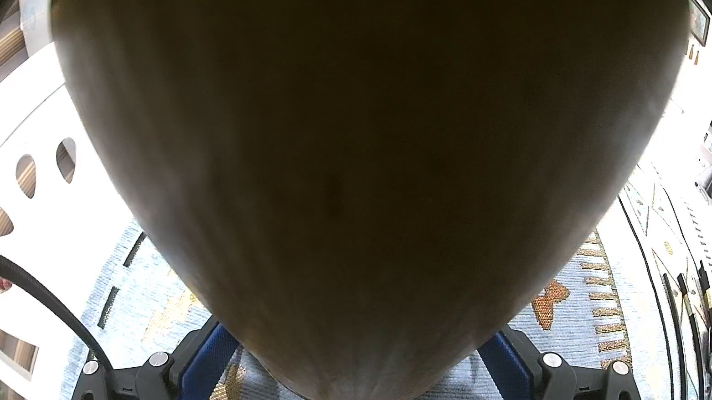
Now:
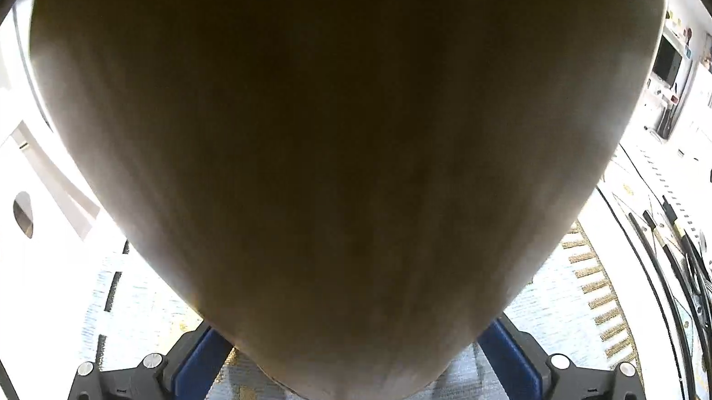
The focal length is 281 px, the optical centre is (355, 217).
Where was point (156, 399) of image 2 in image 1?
on the gripper
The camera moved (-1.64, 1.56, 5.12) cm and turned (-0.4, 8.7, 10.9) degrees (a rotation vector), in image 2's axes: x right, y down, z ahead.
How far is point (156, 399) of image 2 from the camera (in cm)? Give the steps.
Match in image 1: it moves with the camera, so can't triangulate
Depth ≈ 4.8 cm
